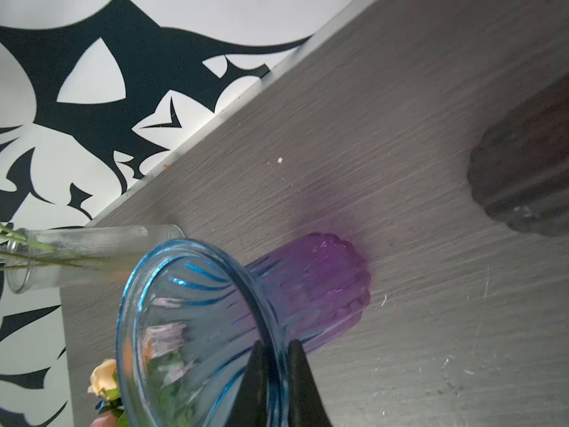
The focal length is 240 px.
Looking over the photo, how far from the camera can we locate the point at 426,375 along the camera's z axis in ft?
0.81

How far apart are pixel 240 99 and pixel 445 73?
10.95 inches

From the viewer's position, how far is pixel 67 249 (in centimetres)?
27.9

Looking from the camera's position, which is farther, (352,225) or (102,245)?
(102,245)

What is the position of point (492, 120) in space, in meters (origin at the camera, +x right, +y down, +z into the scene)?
(0.199, -0.084, 0.239)

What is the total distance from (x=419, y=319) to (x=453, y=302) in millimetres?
36

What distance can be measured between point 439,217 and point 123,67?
1.364 feet

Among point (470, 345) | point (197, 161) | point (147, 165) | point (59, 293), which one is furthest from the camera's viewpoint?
point (59, 293)

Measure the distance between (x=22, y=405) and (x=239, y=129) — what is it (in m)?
0.79

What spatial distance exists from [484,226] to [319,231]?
164 mm

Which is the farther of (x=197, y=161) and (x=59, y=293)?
(x=59, y=293)

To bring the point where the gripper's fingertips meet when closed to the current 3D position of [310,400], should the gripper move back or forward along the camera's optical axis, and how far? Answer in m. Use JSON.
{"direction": "back", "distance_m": 0.031}

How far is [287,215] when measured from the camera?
1.087ft

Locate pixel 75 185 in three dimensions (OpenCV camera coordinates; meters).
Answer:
(-0.430, -0.054, 0.479)

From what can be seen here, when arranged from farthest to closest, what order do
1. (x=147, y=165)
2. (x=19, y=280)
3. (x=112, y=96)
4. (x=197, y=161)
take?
(x=147, y=165)
(x=197, y=161)
(x=112, y=96)
(x=19, y=280)

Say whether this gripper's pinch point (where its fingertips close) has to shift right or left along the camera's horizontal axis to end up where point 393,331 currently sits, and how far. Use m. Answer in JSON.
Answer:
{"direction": "right", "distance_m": 0.121}

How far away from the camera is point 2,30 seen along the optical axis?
9.30 inches

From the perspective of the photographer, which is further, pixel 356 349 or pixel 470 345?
pixel 356 349

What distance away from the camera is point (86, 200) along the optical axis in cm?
53.5

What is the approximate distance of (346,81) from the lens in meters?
0.31

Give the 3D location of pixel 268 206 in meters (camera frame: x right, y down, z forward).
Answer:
(-0.025, -0.010, 0.347)

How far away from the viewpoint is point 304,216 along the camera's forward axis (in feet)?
1.05

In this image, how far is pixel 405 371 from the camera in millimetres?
255

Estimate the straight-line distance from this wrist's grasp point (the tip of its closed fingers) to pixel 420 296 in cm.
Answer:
21.8

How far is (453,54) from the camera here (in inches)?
10.15

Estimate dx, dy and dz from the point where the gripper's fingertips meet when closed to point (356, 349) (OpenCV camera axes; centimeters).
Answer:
(8.7, 9.6, 18.4)

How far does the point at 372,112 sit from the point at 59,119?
17.30 inches
